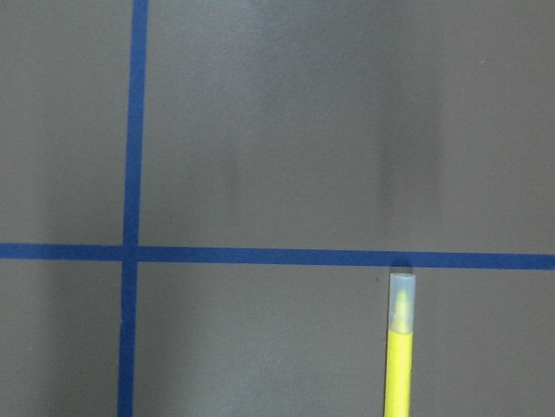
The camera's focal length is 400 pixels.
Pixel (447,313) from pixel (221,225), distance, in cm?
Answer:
15.9 centimetres
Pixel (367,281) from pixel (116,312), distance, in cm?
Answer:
16.5 centimetres
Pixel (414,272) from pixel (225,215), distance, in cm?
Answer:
12.8 centimetres
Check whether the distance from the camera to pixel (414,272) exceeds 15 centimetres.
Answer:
yes
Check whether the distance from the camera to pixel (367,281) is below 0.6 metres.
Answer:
yes
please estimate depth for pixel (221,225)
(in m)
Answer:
0.259 metres
